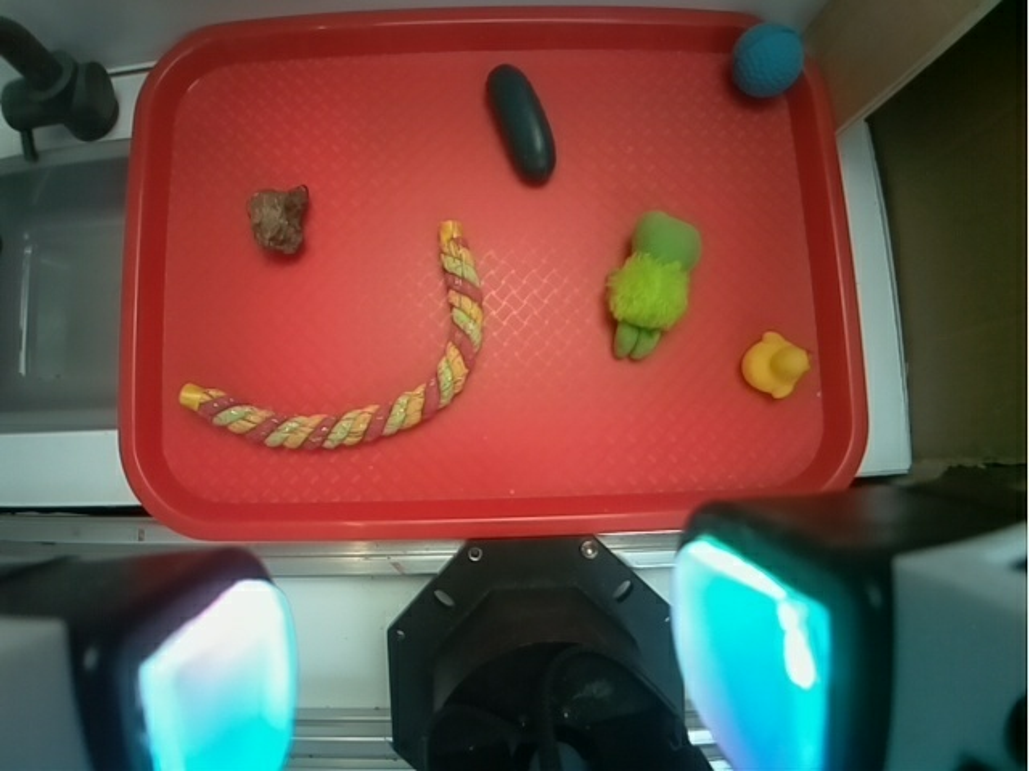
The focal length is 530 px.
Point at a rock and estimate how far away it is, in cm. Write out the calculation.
Location: (278, 219)
Edge pixels: (278, 190), (278, 252)
Apparent size = 252 − 190 = 62 px
Actual size ≈ 3.3 cm
Depth = focal length × actual size ÷ apparent size = 530 × 3.3 ÷ 62 = 28.2 cm
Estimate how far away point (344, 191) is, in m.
0.301
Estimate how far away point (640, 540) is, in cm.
28.5
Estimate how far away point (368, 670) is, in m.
0.280
